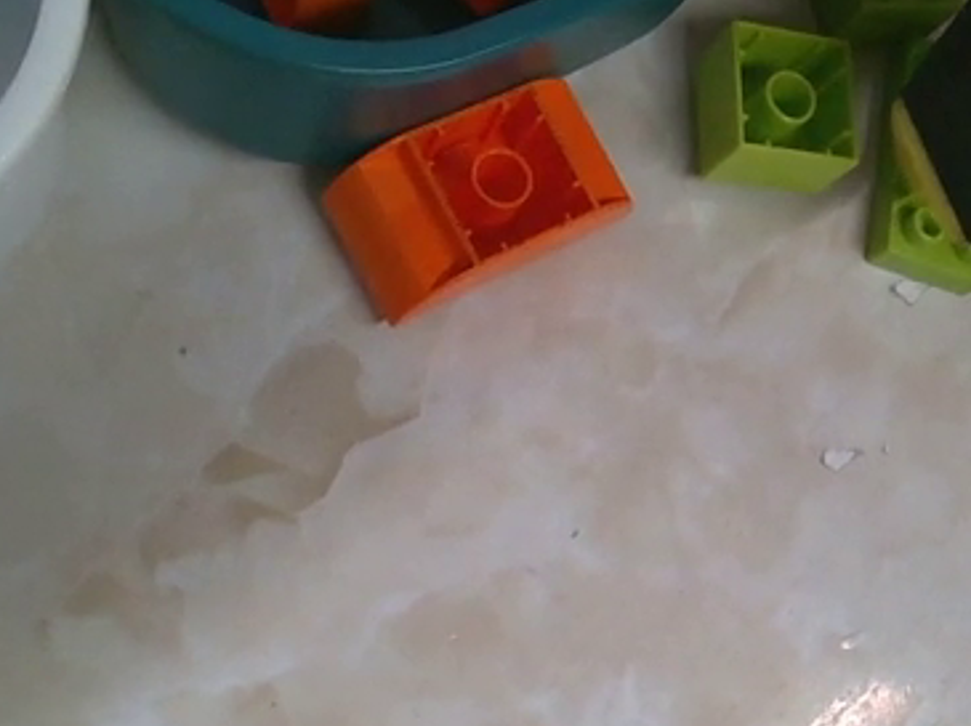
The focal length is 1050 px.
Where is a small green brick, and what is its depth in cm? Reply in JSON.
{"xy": [775, 89], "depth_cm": 24.7}
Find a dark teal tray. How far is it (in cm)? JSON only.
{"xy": [296, 97], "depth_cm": 18.3}
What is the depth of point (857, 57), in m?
0.277
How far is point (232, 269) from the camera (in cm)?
21.9
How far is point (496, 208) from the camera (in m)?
0.217
